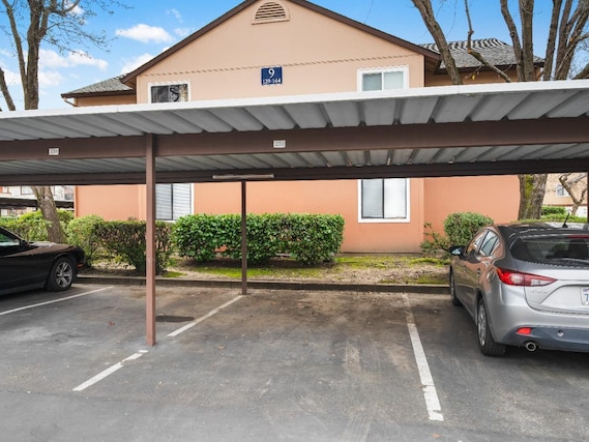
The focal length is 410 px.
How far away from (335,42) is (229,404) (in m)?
10.9

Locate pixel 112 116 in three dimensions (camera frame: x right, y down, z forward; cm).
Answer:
(-191, -110, 438)

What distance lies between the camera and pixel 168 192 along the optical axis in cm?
1397

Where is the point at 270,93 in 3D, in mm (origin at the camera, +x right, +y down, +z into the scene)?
(-709, -3814, 12446)

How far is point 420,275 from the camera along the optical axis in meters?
9.45

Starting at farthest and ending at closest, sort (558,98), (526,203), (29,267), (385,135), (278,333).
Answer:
(526,203) > (29,267) > (278,333) > (385,135) > (558,98)

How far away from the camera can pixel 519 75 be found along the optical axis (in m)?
10.1

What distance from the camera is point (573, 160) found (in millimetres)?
6819

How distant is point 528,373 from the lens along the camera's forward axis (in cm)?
420

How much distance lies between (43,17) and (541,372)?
14.0m

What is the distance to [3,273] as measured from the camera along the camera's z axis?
7.32 metres

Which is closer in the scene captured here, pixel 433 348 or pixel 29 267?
pixel 433 348

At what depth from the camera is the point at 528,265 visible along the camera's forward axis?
4.05 meters

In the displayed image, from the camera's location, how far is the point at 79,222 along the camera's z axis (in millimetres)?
10511

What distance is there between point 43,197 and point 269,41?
7729 millimetres

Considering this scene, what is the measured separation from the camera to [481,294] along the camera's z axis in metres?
4.79

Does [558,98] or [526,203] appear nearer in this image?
[558,98]

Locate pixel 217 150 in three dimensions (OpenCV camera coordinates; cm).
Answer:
(-92, -85, 503)

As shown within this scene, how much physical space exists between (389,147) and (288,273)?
232 inches

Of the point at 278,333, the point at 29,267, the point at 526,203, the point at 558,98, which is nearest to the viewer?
the point at 558,98

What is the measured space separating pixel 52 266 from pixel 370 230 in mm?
8428

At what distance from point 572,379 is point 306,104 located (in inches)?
148

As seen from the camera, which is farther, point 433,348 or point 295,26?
point 295,26
